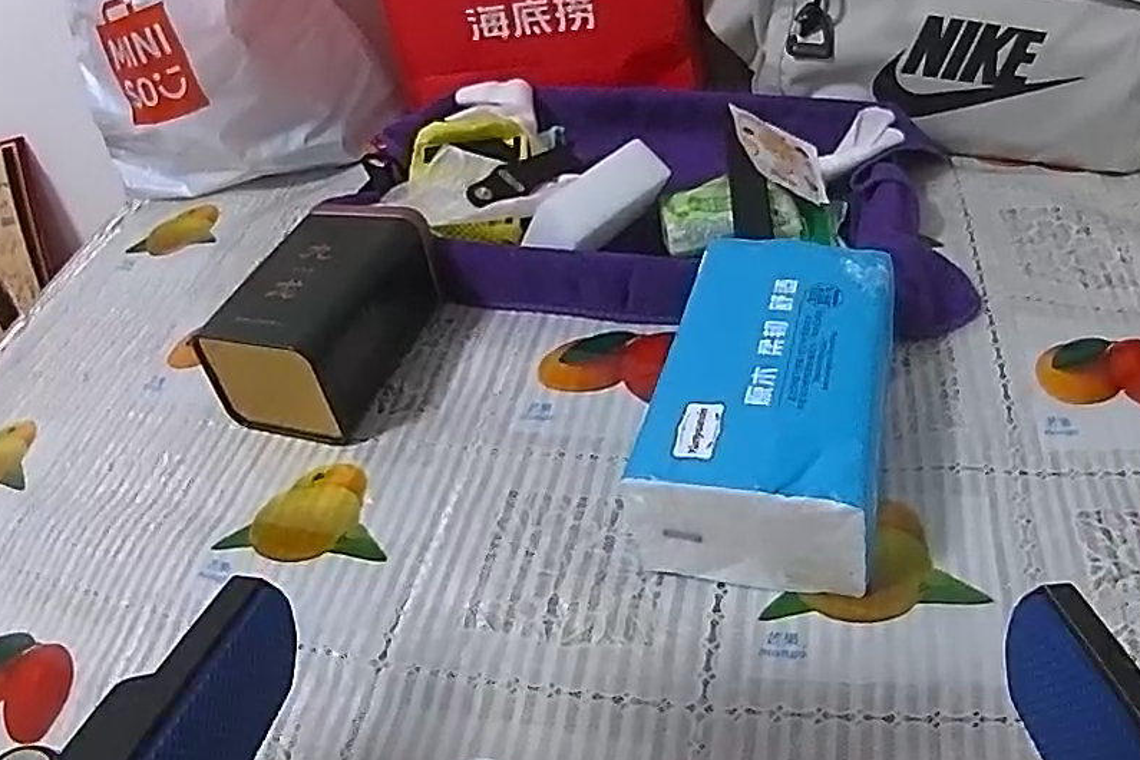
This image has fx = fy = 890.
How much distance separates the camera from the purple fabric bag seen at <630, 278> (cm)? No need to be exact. 45 cm
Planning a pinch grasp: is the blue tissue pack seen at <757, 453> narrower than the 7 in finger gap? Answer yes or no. Yes
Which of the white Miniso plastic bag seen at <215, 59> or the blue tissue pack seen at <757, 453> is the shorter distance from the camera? The blue tissue pack
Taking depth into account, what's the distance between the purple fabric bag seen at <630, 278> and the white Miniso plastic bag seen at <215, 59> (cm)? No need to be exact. 35 cm
